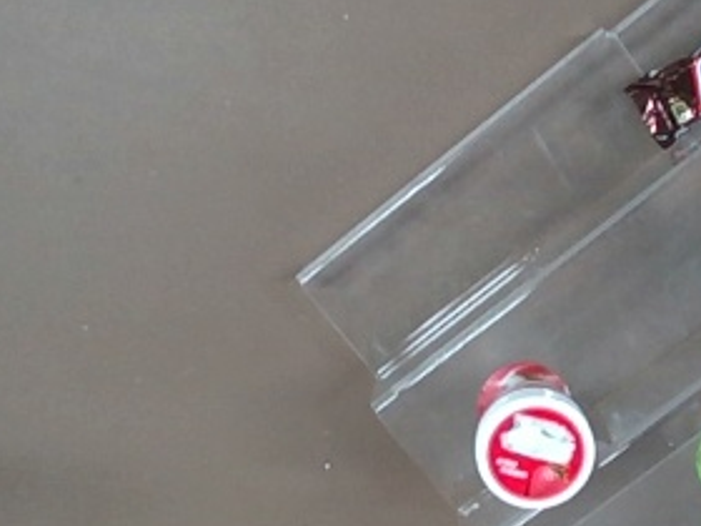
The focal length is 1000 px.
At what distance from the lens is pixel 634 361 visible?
22.81 inches

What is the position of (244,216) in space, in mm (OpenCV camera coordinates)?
(-61, -26, 594)

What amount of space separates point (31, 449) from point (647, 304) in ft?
1.256

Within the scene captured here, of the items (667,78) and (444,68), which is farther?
(444,68)

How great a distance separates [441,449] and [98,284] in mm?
225

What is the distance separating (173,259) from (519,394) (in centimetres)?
26.8

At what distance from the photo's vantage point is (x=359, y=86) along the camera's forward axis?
578mm

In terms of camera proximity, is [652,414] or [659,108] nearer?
[659,108]

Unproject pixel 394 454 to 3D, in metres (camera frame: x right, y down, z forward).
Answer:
(0.027, 0.118, 0.605)

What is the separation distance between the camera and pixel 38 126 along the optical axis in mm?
599

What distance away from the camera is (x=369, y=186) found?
1.919 ft

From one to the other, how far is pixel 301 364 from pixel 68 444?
15.1 cm

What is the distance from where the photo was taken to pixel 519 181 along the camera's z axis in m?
0.574

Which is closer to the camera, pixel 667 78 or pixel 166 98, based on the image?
pixel 667 78

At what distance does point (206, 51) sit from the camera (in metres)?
0.584

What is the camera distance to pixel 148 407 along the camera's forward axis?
0.613 m

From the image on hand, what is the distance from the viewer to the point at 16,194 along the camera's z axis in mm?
606

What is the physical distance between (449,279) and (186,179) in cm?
16.3

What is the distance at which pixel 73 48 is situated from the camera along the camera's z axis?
591 millimetres

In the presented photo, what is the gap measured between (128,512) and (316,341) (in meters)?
0.160

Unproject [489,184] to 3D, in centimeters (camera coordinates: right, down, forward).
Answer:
(8.1, -4.5, 57.5)
